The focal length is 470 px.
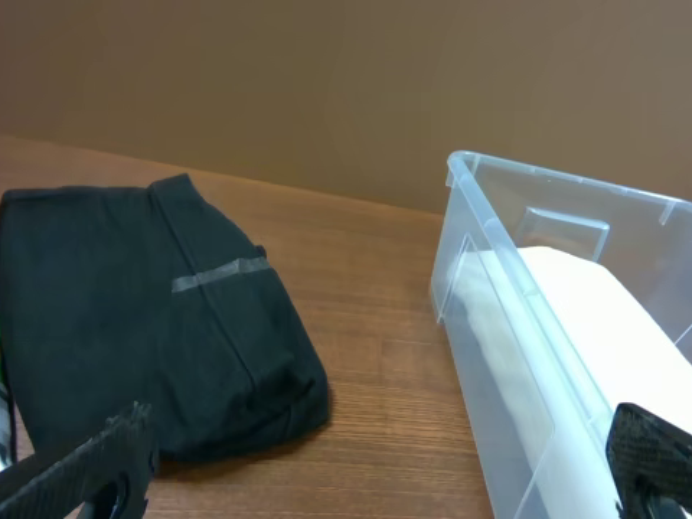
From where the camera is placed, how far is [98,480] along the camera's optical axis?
80mm

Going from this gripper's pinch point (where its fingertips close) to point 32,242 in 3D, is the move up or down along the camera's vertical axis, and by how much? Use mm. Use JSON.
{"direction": "up", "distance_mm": 45}

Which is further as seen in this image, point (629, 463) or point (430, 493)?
point (430, 493)

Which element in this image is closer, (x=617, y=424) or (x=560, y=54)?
(x=617, y=424)

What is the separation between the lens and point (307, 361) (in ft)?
1.015

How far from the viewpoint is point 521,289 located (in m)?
0.234

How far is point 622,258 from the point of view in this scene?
1.535 feet

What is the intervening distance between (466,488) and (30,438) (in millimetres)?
239

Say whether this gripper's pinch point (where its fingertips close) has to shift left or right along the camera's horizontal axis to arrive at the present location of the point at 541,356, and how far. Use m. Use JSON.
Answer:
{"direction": "right", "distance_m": 0.081}

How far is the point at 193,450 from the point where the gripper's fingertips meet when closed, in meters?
0.189

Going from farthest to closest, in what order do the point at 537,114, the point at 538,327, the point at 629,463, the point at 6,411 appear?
the point at 537,114
the point at 6,411
the point at 538,327
the point at 629,463

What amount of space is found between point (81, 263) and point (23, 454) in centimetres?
12.4

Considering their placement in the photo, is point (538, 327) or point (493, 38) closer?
point (538, 327)

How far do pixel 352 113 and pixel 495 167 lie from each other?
21.3cm

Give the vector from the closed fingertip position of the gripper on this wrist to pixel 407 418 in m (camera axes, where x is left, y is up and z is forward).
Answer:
(-0.035, -0.076, 0.226)

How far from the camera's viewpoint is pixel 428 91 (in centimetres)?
54.9

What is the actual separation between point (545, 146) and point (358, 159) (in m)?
0.242

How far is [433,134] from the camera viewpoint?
57.7 cm

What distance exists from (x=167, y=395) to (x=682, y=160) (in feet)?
2.207

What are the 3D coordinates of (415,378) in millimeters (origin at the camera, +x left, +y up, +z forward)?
(-54, -91, 356)

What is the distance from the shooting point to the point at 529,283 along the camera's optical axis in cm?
23.7

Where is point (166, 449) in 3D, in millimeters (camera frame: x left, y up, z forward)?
(90, -96, 245)

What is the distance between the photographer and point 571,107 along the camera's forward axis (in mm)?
555

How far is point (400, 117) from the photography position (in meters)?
0.567

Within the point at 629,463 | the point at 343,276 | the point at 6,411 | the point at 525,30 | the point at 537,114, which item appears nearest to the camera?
the point at 629,463

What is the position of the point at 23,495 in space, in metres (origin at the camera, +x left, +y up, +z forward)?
(0.042, -0.031, 0.065)

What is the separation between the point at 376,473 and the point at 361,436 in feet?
0.089
